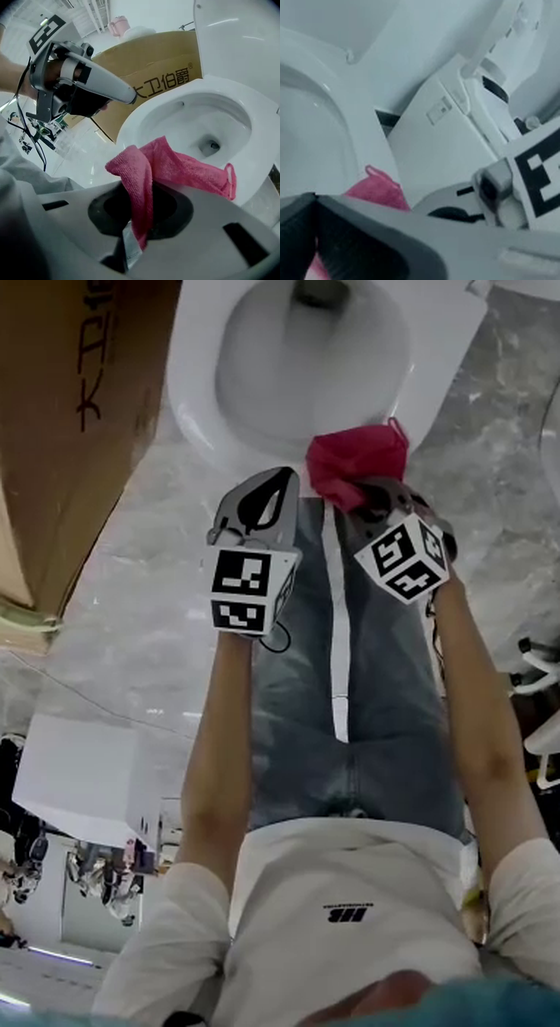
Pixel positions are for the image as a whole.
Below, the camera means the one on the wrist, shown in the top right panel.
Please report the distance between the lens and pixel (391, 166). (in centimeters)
31.6 centimeters
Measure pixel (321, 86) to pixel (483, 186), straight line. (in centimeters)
26.6 centimeters
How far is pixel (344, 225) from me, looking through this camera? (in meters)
0.086 meters
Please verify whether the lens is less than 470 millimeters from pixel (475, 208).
Yes
